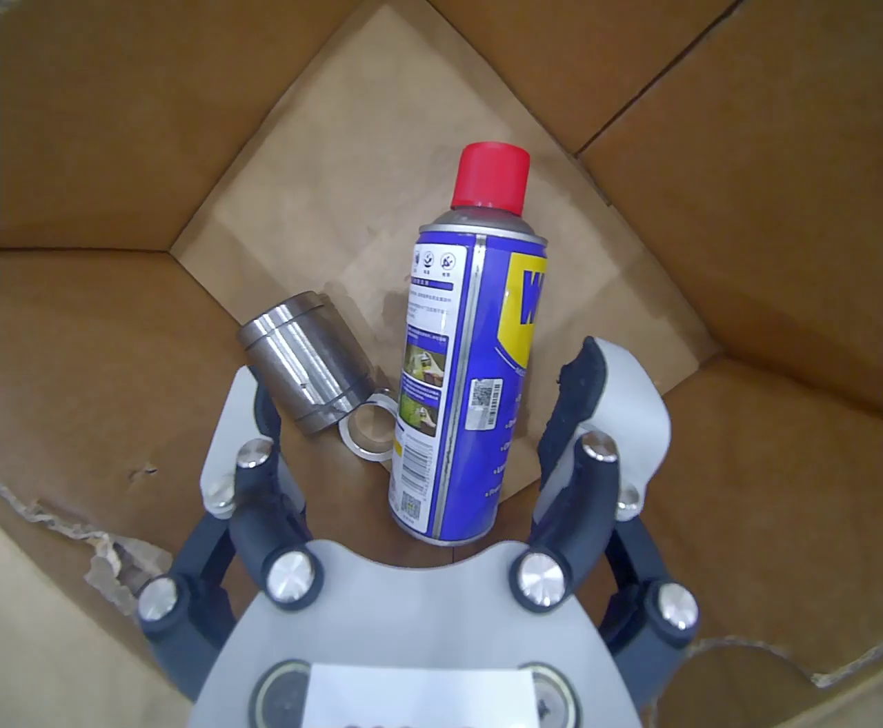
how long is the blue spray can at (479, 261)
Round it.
About 19 centimetres.
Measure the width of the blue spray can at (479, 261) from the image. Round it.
It's about 6 centimetres across.
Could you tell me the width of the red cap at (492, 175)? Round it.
About 3 centimetres.
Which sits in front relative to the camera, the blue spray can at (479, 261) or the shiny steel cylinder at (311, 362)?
The blue spray can is closer.
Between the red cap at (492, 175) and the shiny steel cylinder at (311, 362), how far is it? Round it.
13 centimetres or so.
